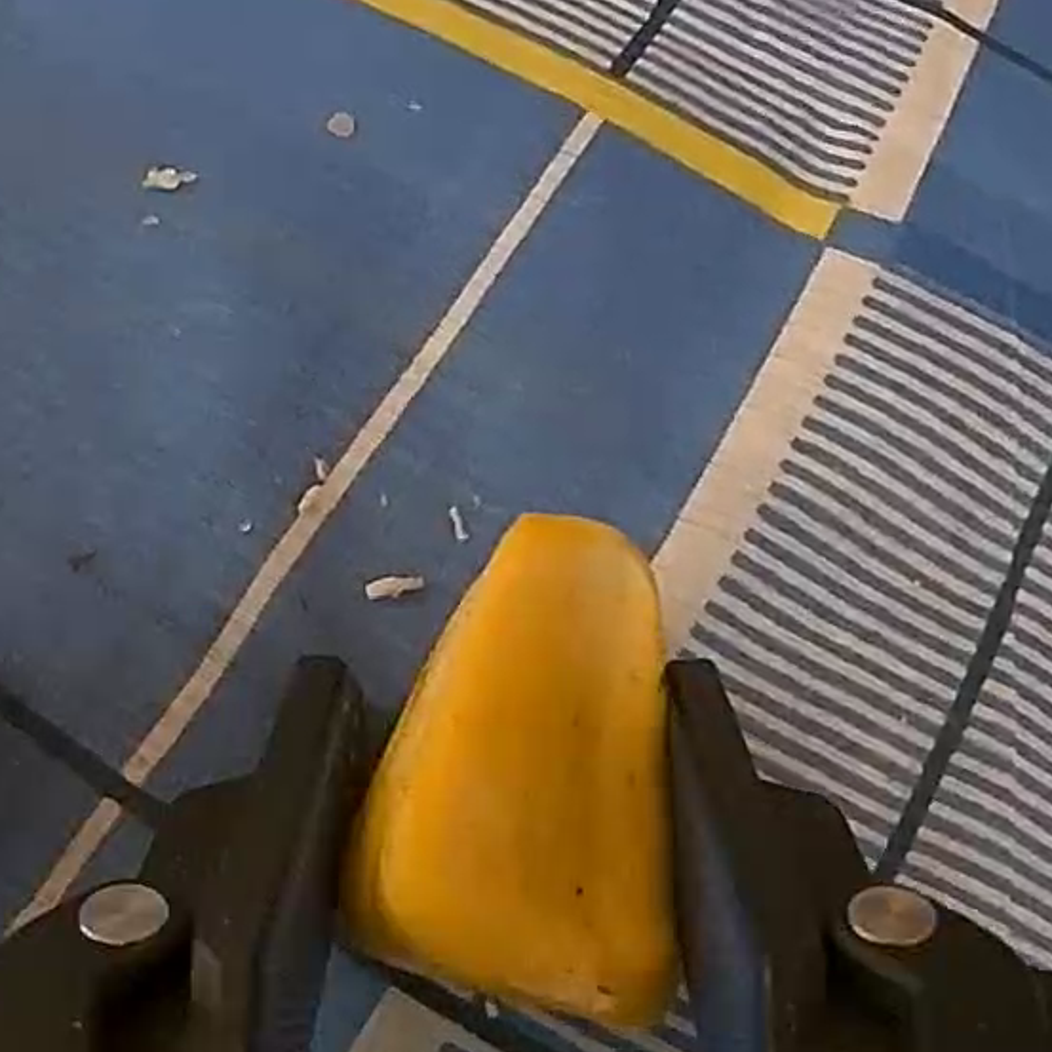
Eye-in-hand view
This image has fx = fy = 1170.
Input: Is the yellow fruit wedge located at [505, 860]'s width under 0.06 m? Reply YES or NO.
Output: YES
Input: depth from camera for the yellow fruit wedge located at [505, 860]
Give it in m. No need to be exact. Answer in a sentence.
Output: The depth is 0.09 m.
